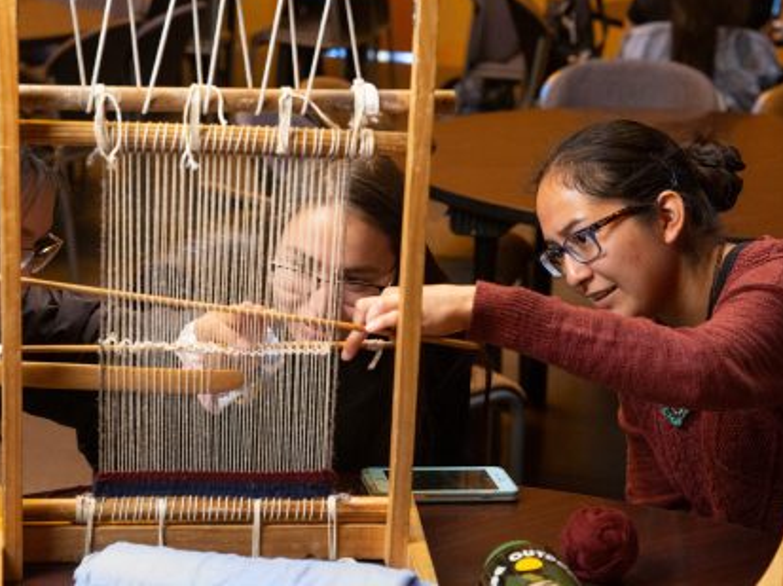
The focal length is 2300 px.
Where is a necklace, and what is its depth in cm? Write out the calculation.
Pixel: (713, 296)
Edge pixels: (673, 425), (725, 243)
Size in pixels = √((725 - 673)² + (425 - 243)²) = 189 px
Real size ≈ 21.2 cm
Depth = focal length · real size / size in pixels = 2300 · 21.2 / 189 = 258.0 cm
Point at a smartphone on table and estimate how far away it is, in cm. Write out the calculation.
Pixel: (448, 484)
Edge pixels: (363, 480), (516, 488)
Size in pixels = √((516 - 363)² + (488 - 480)²) = 153 px
Real size ≈ 16.1 cm
Depth = focal length · real size / size in pixels = 2300 · 16.1 / 153 = 242.0 cm
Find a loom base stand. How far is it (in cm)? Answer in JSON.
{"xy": [192, 539], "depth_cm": 222.7}
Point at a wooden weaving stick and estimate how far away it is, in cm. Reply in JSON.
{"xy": [184, 304], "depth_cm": 215.0}
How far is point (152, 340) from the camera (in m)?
2.182
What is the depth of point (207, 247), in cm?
215.7
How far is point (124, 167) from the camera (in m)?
2.117
